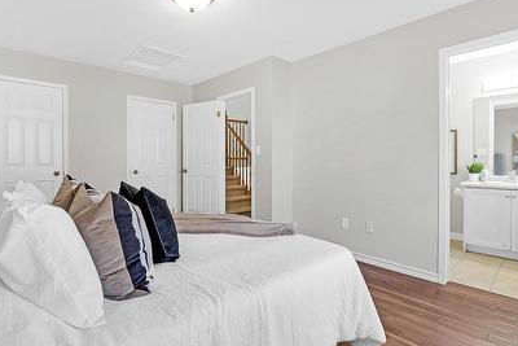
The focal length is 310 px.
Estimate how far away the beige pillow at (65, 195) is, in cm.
157.5
